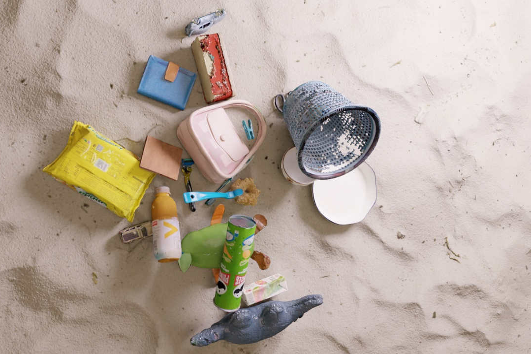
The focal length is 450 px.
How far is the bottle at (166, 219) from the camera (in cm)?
114.2
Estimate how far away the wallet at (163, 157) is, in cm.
114.2
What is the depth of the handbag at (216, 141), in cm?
120.1
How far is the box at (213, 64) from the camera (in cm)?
117.4
